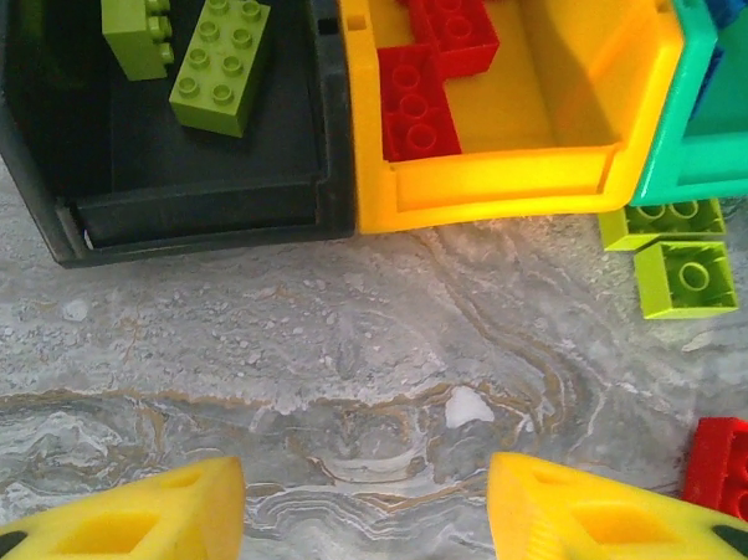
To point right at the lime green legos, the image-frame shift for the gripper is up.
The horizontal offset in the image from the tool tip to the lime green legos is seven centimetres left.
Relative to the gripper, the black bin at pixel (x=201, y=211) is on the left.
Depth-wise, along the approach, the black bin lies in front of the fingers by twelve centimetres.
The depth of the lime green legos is twenty-two centimetres.
